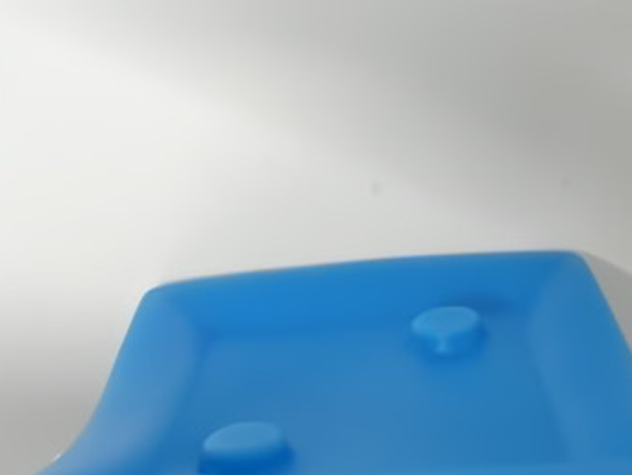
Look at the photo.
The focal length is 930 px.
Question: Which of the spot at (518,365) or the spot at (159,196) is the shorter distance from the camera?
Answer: The spot at (518,365) is the nearer one.

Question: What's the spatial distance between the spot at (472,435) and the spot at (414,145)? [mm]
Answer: 39 mm or so.

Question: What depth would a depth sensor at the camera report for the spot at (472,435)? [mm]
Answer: Estimated at 81 mm.

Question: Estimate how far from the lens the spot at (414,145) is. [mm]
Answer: 108 mm or so.

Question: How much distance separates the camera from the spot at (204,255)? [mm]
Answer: Roughly 115 mm from the viewpoint.

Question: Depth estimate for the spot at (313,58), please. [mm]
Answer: About 107 mm from the camera.

